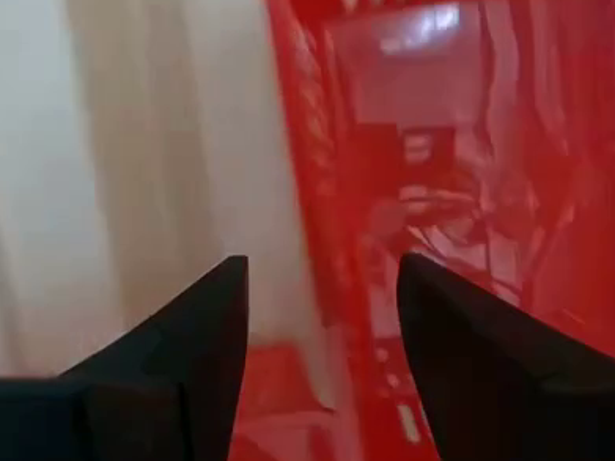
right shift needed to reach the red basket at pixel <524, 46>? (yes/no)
Yes
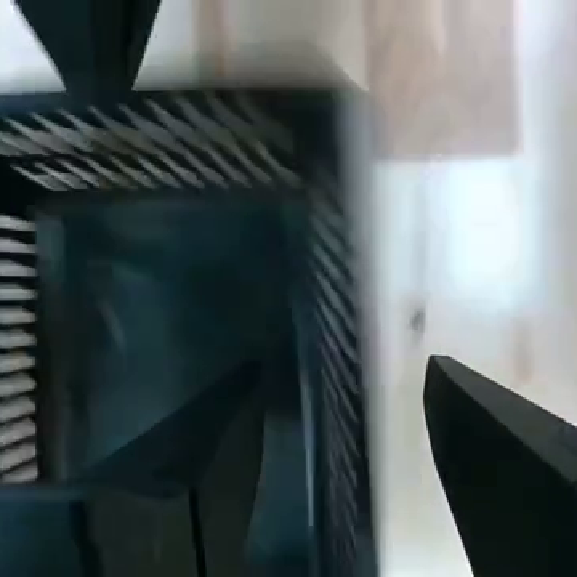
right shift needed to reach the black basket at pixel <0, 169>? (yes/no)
No
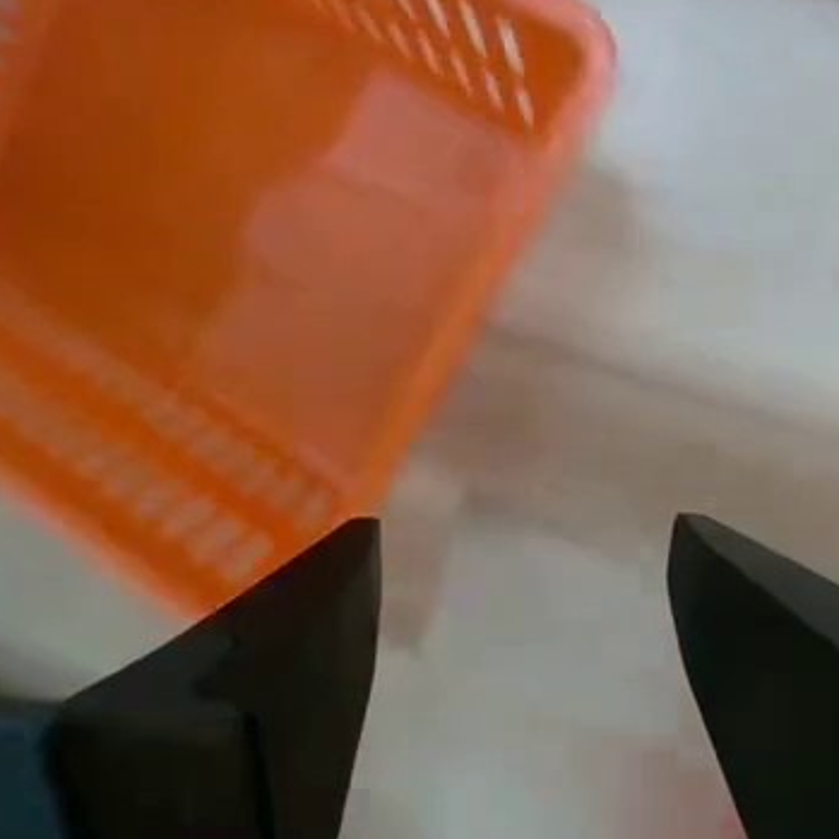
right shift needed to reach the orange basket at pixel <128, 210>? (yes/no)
No
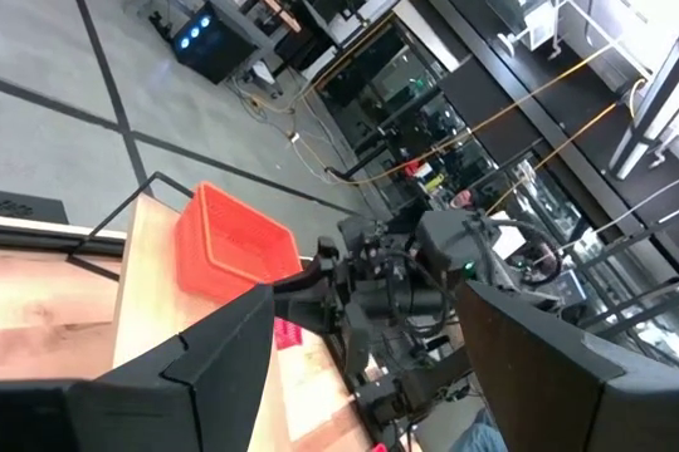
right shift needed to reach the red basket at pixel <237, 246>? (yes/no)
No
